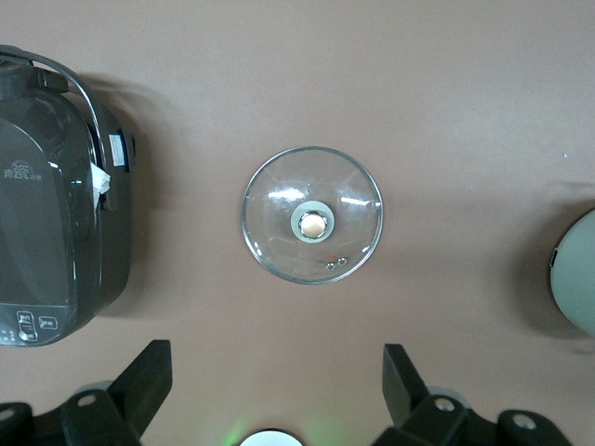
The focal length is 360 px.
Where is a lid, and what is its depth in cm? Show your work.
Pixel: (312, 202)
Endpoints: (242, 215), (382, 215)
Size in pixels = 382 − 242 = 140 px
Real size ≈ 24.0 cm
Distance from the camera = focal length × real size ÷ size in pixels = 360 × 24.0 ÷ 140 = 61.7 cm
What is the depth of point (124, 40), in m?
0.562
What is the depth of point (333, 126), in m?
0.588
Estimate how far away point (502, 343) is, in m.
0.664
